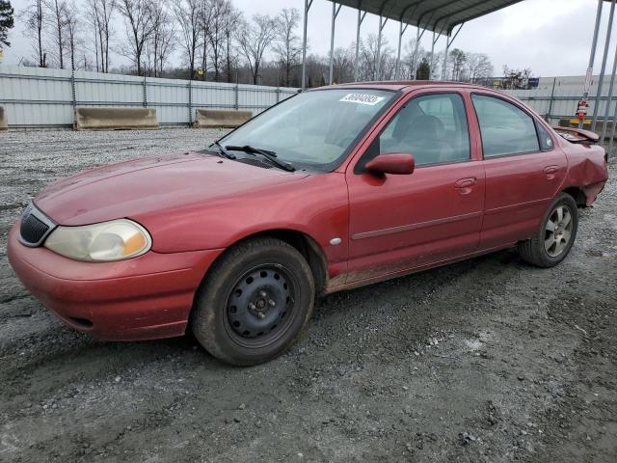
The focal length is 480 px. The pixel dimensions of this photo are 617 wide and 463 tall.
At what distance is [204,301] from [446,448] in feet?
4.40

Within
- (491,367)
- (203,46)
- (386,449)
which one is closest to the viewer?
(386,449)

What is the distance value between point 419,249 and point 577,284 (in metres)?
1.80

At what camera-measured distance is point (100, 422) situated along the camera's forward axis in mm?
2232

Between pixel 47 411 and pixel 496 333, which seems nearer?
pixel 47 411

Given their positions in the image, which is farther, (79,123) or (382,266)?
(79,123)

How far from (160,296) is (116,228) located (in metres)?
0.39

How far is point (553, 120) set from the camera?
21.3 meters

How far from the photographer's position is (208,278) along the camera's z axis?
8.16 feet

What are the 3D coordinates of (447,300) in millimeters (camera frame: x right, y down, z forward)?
(1087, 538, 3771)

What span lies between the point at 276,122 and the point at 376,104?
837 millimetres

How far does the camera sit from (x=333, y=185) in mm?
2857

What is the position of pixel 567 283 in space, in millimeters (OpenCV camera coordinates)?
(2264, 451, 4227)

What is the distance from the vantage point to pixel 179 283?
237 centimetres

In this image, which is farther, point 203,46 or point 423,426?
point 203,46

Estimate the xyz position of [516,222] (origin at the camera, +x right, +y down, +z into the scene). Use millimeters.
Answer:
(1730, -76, 4023)

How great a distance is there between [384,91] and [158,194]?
5.89 feet

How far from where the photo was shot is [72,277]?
2232 millimetres

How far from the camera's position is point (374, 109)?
10.7 ft

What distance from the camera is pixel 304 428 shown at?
88.9 inches

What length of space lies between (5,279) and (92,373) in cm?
175

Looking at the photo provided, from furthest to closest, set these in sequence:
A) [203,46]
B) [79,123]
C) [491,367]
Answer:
1. [203,46]
2. [79,123]
3. [491,367]

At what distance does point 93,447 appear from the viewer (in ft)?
6.82
